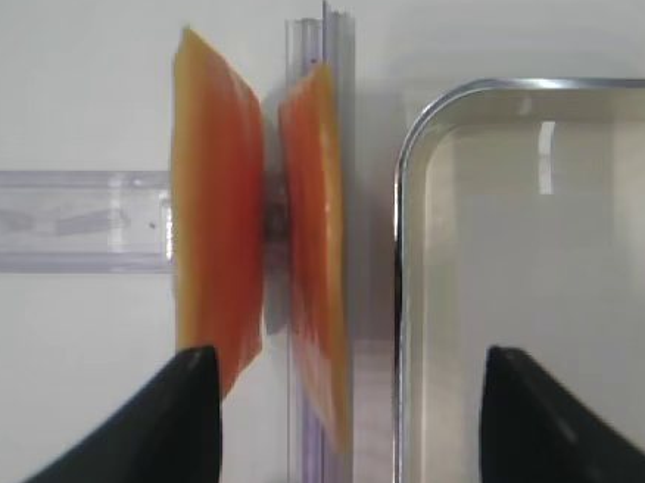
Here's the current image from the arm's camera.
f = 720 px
The distance between the lens and the point at column 220, row 323 is 16 centimetres.
The point at column 318, row 464 is at a depth of 25 centimetres.
Between the point at column 245, row 36 and the point at column 220, row 323, the distance is 12 centimetres.
As the crow flies, the point at column 318, row 464 to the point at column 351, row 305 is 6 centimetres.
The camera's distance to the point at column 149, row 279 comes out to 25 centimetres.
